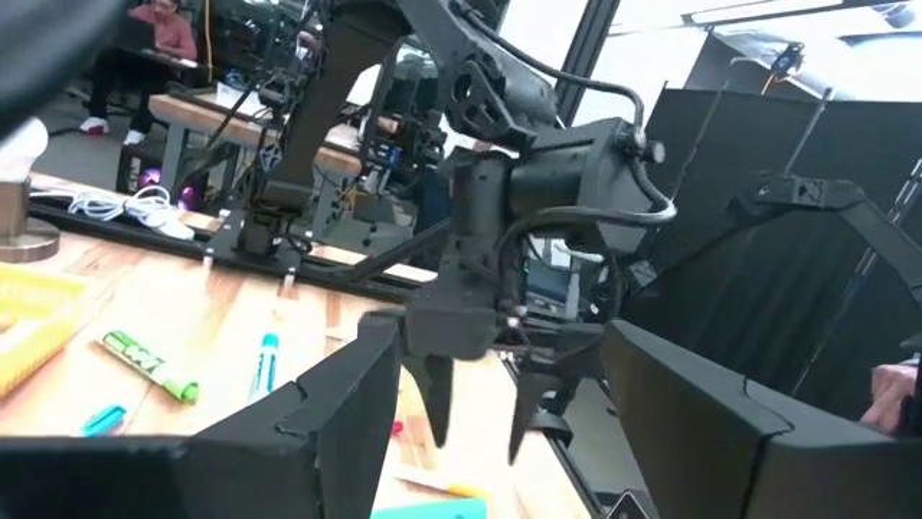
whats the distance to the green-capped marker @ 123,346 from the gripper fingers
43.5 centimetres.
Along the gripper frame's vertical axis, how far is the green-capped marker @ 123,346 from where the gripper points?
Down by 15.2 centimetres.
